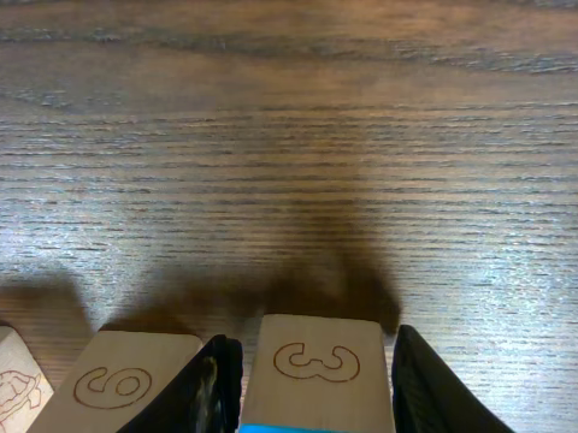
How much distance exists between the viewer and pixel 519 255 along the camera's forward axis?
85 millimetres

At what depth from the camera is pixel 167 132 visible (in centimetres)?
8.0

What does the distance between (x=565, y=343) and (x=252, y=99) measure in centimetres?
9.6

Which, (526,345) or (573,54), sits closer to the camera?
(573,54)

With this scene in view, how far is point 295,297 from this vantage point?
0.096 m

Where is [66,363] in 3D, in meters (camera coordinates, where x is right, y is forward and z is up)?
(-0.066, 0.117, -0.044)

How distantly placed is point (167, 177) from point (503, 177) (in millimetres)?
70

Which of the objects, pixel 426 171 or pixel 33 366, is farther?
pixel 33 366

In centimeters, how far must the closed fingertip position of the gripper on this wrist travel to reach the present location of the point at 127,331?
4.8

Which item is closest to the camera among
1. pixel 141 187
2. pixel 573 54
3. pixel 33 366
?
pixel 573 54

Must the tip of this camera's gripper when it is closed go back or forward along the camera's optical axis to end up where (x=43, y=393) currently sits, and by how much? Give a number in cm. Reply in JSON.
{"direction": "forward", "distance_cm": 2.4}

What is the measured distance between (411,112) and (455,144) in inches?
0.44

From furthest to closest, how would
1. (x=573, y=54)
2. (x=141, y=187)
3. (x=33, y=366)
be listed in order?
1. (x=33, y=366)
2. (x=141, y=187)
3. (x=573, y=54)

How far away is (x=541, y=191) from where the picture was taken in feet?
0.255

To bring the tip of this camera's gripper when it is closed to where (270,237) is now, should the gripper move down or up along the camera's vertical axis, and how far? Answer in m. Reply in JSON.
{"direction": "up", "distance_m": 0.029}

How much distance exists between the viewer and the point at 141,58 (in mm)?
74

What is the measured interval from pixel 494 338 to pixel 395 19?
3.11 inches

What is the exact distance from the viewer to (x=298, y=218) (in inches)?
3.39

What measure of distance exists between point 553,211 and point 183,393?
0.081 m

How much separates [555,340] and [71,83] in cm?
12.5

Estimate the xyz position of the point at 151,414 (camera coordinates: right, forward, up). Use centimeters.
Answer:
(-2.2, 6.4, -3.2)

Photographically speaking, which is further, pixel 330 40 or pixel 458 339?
pixel 458 339

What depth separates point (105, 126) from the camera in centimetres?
8.1

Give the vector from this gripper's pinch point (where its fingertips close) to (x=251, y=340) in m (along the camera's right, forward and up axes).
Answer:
(-0.013, 0.010, 0.001)

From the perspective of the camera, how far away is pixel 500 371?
10.1 centimetres

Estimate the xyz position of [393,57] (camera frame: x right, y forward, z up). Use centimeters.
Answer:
(1.9, 6.9, 2.8)

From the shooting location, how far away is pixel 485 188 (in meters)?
0.078
